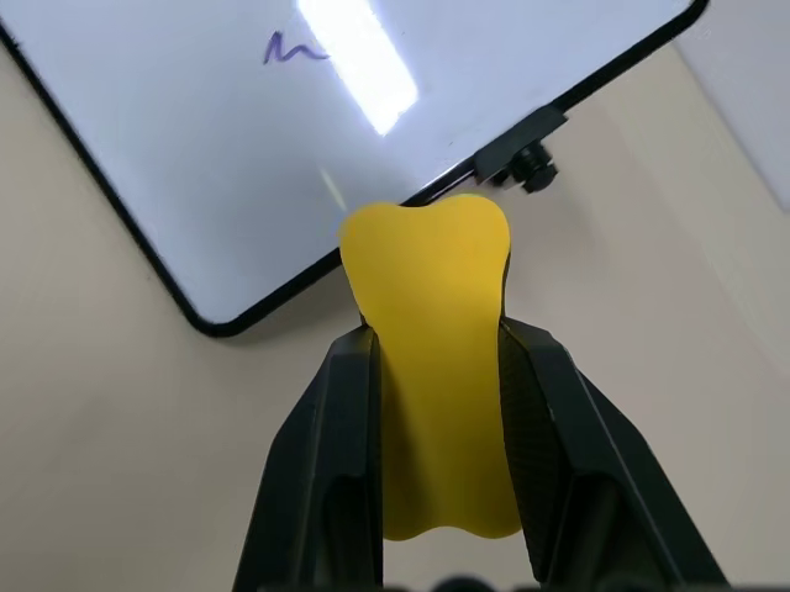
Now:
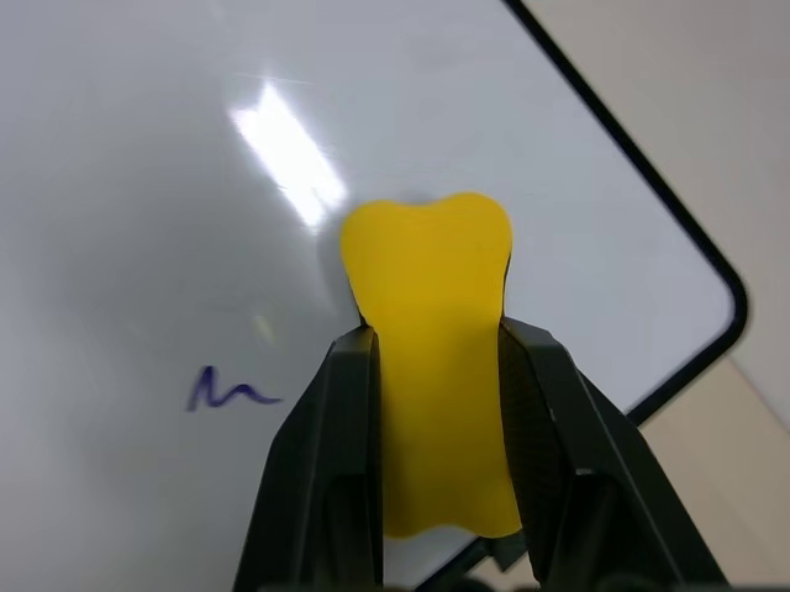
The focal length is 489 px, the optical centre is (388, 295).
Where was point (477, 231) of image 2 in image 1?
moved
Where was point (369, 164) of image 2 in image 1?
out of view
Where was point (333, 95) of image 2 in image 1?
out of view
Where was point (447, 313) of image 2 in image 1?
moved
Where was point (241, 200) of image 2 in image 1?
out of view
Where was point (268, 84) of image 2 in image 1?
out of view
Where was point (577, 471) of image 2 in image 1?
on the gripper
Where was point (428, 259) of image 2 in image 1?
moved
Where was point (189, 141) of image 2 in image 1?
out of view
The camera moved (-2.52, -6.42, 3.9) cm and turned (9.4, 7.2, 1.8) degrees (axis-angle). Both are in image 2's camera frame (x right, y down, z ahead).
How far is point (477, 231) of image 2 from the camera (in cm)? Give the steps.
Same point in image 1: it moved, so can't triangulate
Depth by eye ≈ 10.3 cm
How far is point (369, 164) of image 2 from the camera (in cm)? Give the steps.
Same point in image 1: out of view, so can't triangulate
Depth by eye ≈ 12.0 cm
